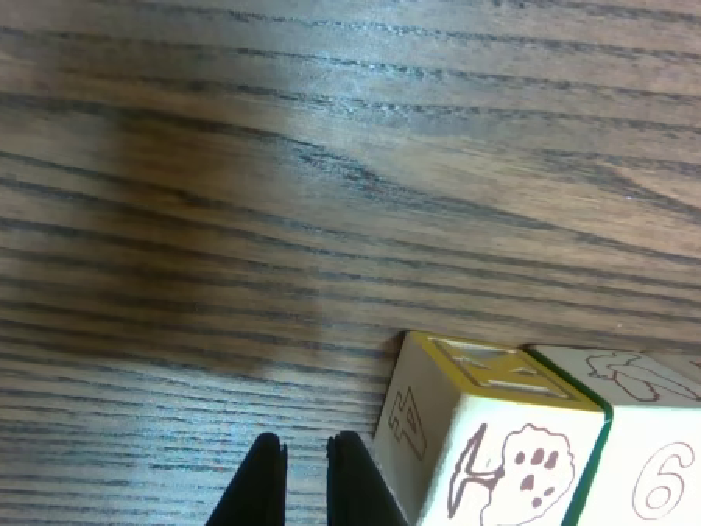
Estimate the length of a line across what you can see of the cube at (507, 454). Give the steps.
Actual size ≈ 4.0 cm
Edges: (381, 416), (580, 477)
Size in pixels = √((580 − 381)² + (477 − 416)²) = 208 px
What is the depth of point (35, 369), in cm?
10.4
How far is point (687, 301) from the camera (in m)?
0.122
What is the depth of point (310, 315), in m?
0.109
